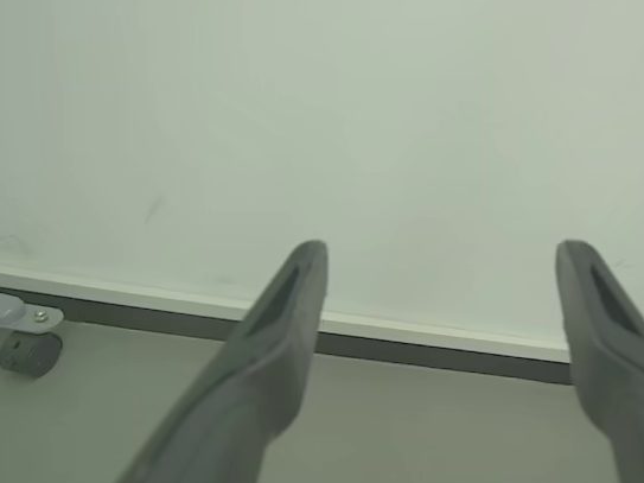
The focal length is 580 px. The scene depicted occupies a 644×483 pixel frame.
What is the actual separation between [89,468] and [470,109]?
0.56m

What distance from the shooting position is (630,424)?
82 millimetres

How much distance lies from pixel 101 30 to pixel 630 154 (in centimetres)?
58.2

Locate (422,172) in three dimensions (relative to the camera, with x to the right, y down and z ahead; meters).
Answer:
(0.117, -0.080, 0.658)

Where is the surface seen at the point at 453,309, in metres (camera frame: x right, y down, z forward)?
(0.175, 0.090, 0.747)

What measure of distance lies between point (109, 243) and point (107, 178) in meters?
0.09

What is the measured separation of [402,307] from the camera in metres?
0.76

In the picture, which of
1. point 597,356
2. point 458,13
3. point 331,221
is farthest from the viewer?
point 331,221

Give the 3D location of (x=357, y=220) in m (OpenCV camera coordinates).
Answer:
(0.045, -0.026, 0.701)

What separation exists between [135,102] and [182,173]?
9.0 cm

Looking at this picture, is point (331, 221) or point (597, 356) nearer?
point (597, 356)

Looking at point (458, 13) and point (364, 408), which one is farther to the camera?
point (364, 408)

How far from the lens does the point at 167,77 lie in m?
0.65

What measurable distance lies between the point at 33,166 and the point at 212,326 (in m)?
0.28

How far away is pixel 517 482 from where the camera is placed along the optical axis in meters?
0.65

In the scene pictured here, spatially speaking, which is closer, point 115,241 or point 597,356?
point 597,356

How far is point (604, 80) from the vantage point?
571mm

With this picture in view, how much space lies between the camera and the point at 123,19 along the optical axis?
623 millimetres

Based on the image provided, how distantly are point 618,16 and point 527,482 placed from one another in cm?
53.6

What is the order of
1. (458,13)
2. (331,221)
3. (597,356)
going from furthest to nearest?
(331,221) > (458,13) > (597,356)

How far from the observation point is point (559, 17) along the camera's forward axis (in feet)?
1.80

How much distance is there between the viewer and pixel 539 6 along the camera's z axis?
0.55m

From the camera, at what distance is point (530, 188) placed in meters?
0.65
